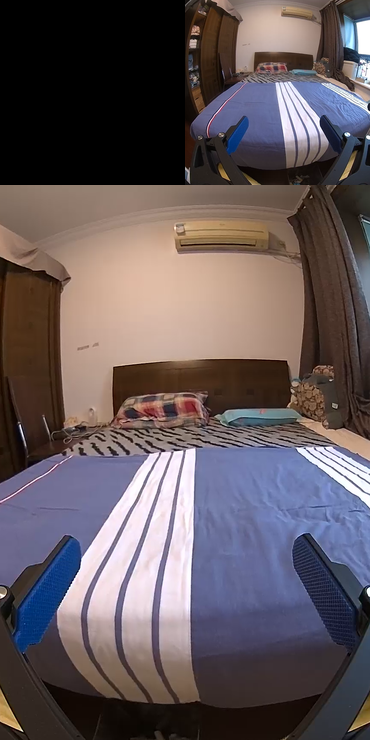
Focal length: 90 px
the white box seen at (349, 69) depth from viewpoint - 1.14 meters
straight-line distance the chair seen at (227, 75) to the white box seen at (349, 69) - 2.41 meters
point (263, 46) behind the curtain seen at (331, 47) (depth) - 0.56 meters
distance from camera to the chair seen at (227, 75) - 1.63 meters
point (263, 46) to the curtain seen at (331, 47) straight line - 1.59 meters
